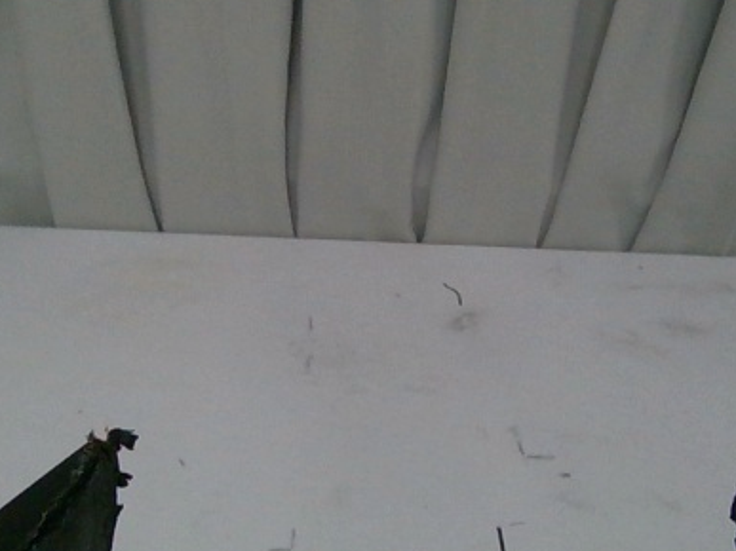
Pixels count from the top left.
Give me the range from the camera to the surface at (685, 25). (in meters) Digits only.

0.584

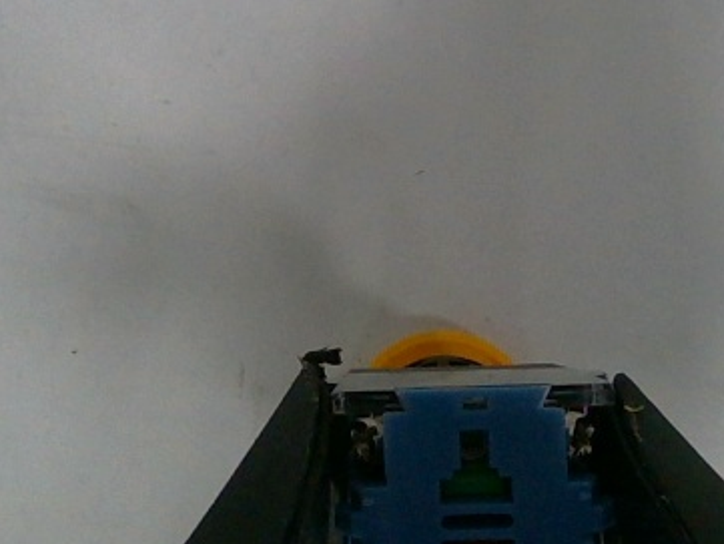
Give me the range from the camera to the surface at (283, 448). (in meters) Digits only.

0.082

